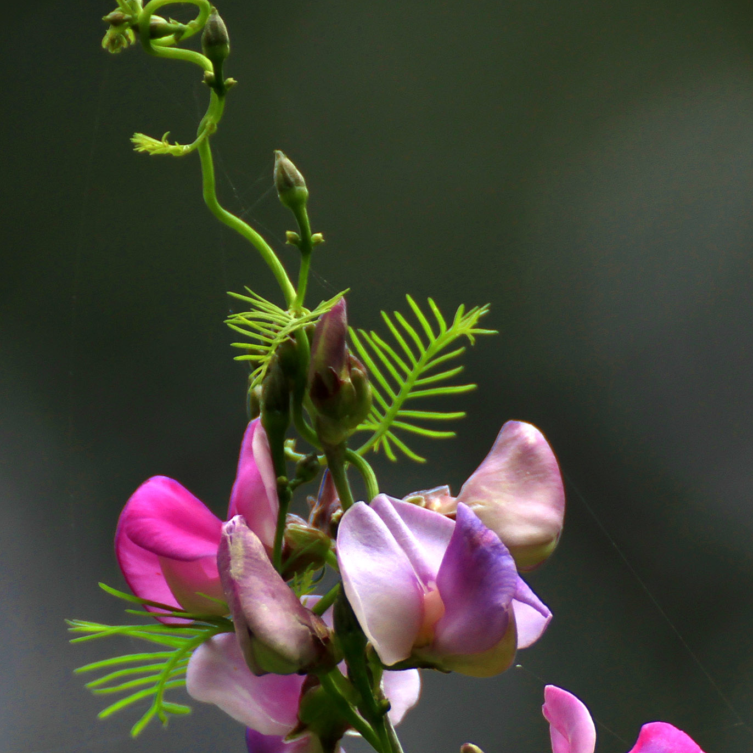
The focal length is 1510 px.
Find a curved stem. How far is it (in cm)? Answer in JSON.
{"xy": [232, 217], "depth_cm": 25.2}
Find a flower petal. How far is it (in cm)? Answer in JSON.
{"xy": [380, 582], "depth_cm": 22.4}
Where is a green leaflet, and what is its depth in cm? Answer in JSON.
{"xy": [146, 665], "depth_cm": 26.8}
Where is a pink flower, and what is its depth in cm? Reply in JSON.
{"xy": [280, 726], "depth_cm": 24.8}
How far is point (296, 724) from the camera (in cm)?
24.9
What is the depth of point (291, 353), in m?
0.233
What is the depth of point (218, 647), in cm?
24.4
